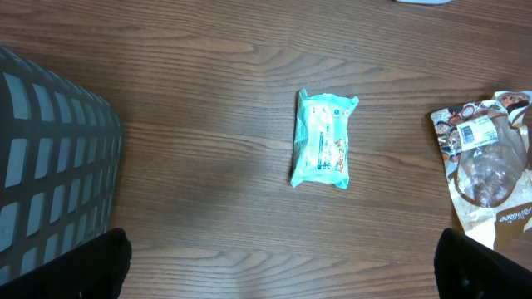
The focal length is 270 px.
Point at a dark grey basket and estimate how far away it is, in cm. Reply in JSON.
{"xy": [61, 128], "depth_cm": 17.8}
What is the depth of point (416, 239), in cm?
40.5
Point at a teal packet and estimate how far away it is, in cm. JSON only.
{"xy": [326, 109], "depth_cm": 35.3}
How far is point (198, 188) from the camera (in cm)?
36.5
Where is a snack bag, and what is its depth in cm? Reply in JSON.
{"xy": [483, 128], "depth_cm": 36.8}
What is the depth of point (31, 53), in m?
0.332
